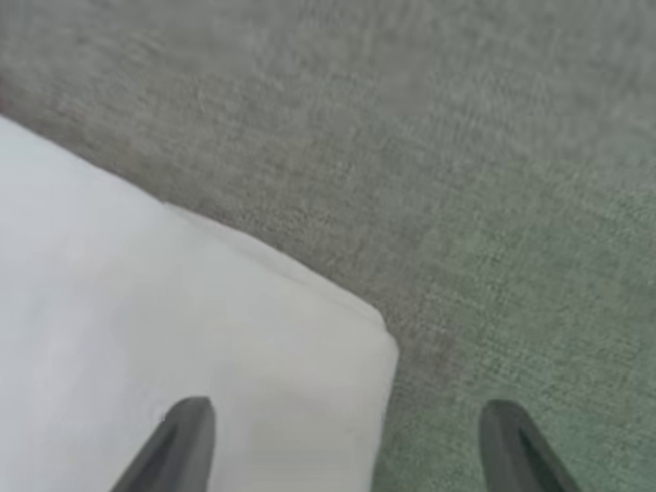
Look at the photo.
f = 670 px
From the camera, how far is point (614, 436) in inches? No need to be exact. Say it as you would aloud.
five inches

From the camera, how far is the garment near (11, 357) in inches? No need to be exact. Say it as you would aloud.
five inches

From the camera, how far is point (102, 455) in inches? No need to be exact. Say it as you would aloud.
four inches

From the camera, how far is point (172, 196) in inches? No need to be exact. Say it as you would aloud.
five inches

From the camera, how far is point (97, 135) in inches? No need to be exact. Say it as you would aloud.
five inches

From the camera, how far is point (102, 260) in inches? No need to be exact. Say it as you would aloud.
five inches

